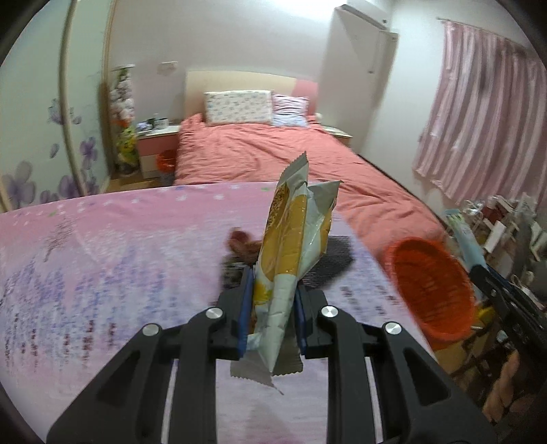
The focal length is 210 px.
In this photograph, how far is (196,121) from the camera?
1639 mm

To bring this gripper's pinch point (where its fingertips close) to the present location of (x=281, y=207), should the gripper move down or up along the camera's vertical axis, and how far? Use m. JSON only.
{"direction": "up", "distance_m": 0.044}

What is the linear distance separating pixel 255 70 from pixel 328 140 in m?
1.089

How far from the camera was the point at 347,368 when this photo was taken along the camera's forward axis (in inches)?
1.85

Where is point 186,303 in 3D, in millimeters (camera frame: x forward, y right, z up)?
(240, -110, -104)

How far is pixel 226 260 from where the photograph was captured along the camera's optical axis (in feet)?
1.005

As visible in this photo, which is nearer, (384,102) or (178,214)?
(178,214)

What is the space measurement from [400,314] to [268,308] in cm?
28.7

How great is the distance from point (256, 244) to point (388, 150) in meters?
3.006

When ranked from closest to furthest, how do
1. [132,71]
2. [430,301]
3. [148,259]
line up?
[148,259], [430,301], [132,71]

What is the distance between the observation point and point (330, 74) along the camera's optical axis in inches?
80.87

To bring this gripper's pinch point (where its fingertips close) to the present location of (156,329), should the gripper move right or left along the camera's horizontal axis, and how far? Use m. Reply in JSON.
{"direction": "left", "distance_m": 0.042}

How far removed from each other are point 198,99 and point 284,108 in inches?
35.25

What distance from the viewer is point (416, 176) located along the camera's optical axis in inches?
85.96

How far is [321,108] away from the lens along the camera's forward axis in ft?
7.653

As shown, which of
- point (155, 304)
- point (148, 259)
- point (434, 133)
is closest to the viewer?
point (155, 304)

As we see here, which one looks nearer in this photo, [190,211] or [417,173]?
[190,211]

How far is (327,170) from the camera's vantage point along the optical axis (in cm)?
129.4

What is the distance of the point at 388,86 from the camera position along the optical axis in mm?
2176

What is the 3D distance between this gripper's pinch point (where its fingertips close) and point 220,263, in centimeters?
18.9

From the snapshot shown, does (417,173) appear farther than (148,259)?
Yes

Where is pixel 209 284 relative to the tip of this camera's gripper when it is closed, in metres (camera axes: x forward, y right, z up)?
(0.139, -0.085, -0.049)

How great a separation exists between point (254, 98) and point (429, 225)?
1855 millimetres

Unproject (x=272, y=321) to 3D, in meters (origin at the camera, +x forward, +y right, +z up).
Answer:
(0.081, 0.000, -0.041)

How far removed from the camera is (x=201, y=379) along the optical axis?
43 millimetres

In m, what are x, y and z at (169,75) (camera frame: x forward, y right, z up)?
(1.507, -1.014, 1.451)

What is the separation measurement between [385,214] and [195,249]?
95.3cm
